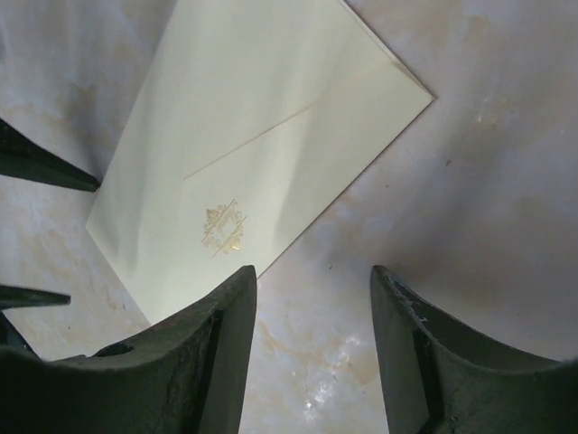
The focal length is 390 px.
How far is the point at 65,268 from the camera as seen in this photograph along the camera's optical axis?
0.32 m

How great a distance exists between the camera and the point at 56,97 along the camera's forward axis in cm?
25.8

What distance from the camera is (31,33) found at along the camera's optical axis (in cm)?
25.5

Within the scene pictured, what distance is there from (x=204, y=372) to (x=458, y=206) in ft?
0.30

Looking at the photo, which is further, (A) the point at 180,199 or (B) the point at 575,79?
(A) the point at 180,199

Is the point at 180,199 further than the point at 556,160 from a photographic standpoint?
Yes

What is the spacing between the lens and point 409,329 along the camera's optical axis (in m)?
0.09

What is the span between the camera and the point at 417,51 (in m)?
0.12

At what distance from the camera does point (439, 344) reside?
74mm

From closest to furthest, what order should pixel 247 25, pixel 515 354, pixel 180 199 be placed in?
pixel 515 354
pixel 247 25
pixel 180 199

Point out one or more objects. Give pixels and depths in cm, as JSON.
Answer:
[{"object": "envelope", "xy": [258, 127], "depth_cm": 16.4}]

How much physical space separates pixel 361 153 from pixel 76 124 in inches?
7.72

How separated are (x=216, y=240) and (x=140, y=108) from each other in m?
0.08

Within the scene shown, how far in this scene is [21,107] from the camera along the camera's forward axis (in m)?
0.29

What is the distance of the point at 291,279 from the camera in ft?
0.58

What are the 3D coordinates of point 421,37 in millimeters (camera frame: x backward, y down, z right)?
(-117, -55, 41)

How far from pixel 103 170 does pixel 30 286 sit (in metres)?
0.20

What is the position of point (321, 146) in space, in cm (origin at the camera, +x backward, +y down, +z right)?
(-14.9, -2.7, 1.3)
